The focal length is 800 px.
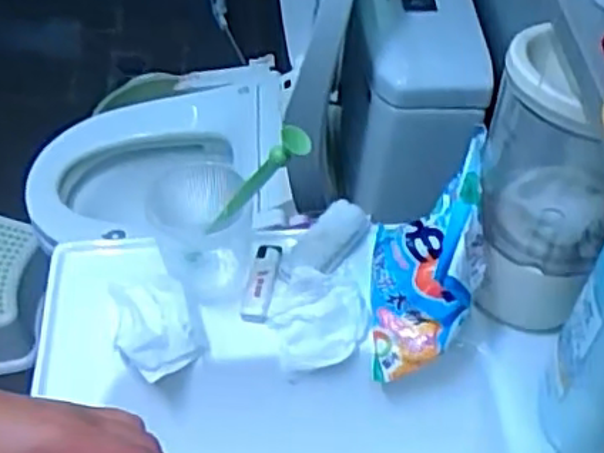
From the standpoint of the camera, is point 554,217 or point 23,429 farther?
point 554,217

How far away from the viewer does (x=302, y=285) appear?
2.206 ft

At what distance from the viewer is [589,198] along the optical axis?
0.580 m

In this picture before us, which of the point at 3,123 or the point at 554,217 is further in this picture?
the point at 3,123

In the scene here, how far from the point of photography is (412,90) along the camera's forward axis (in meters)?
0.983

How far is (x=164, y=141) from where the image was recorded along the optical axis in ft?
4.480

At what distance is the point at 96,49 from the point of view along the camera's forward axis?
2.181 meters

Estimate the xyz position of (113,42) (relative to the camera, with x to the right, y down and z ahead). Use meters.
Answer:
(-0.520, -0.508, 2.211)

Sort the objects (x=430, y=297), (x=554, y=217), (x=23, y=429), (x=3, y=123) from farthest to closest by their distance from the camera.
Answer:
(x=3, y=123) → (x=430, y=297) → (x=554, y=217) → (x=23, y=429)

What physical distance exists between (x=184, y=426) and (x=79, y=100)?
1558 mm

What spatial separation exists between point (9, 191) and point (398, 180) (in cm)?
124.5

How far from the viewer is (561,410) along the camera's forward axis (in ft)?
2.031

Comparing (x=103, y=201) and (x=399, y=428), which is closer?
(x=399, y=428)

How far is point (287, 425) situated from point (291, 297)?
0.109m

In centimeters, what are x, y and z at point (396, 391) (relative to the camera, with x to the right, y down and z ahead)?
(8.0, 13.9, 66.9)

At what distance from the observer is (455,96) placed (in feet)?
3.186

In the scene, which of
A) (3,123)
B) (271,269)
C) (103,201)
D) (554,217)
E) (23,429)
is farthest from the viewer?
(3,123)

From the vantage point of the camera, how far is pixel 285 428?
2.207ft

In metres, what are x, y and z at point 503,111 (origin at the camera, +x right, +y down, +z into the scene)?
(0.152, -0.087, 0.599)

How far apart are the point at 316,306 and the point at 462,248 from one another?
149 mm

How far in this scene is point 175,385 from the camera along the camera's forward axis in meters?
0.665

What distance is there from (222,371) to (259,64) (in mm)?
878

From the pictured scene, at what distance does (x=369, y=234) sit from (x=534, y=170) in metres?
0.175
